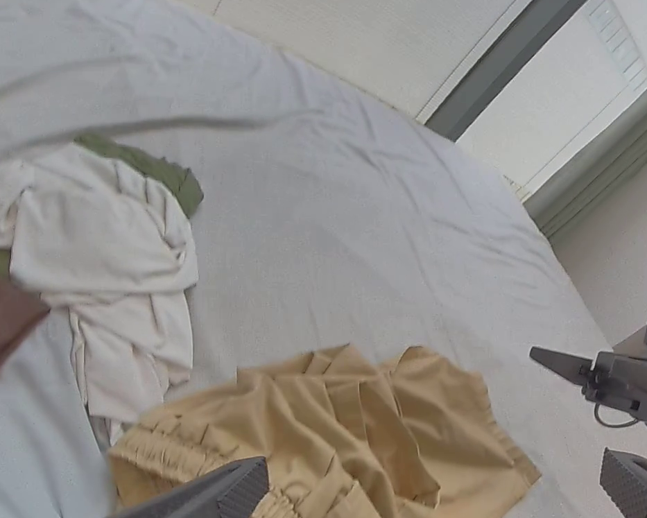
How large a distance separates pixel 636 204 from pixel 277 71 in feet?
6.392

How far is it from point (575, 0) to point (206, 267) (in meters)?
1.532

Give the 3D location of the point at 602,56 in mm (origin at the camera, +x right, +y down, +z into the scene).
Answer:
(1193, -970, 1177)

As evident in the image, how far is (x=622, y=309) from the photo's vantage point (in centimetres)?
149.7

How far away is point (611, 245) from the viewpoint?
1.600m

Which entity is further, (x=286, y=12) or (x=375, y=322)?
(x=286, y=12)

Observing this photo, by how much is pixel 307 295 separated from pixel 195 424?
0.837ft

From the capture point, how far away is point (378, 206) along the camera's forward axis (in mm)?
709

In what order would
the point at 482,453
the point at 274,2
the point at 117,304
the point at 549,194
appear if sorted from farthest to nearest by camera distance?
the point at 549,194, the point at 274,2, the point at 482,453, the point at 117,304

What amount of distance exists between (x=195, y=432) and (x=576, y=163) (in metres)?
1.950

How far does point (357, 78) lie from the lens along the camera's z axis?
1315 mm

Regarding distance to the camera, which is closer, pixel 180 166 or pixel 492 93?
pixel 180 166

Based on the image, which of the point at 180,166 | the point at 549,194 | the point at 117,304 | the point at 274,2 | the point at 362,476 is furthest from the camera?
the point at 549,194

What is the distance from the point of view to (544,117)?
1.426 m

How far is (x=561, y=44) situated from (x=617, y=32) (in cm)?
32.4

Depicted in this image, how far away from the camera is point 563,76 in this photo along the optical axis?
1267 millimetres

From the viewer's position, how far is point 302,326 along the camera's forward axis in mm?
433

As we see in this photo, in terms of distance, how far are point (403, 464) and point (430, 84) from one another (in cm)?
146.5

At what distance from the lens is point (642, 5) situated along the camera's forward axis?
0.976m

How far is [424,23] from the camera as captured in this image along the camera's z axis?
1181 millimetres

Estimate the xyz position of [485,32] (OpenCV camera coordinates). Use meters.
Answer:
(0.597, -0.934, 1.214)

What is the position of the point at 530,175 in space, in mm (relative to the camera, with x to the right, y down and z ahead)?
(1085, -475, 1692)

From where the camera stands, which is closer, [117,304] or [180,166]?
[117,304]
